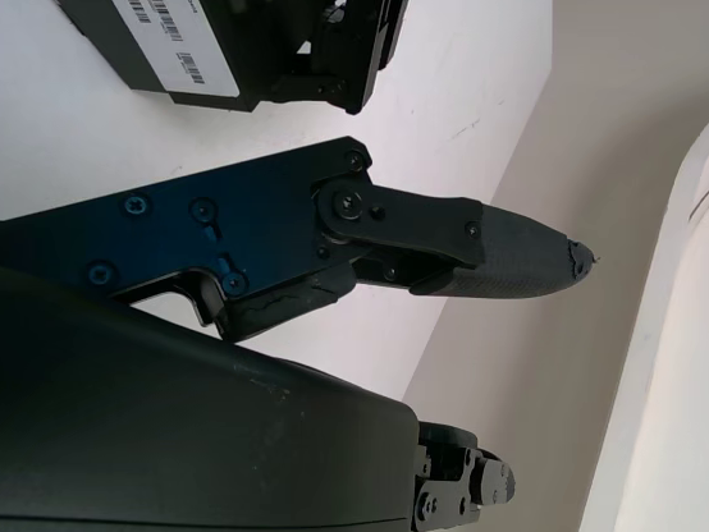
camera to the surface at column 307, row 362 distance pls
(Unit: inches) 18.5
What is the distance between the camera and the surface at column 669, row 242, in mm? 695
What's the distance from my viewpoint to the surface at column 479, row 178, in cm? 75.0
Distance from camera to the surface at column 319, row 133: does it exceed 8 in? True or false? True.
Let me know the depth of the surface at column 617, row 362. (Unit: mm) 774
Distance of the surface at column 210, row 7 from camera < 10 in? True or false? True.
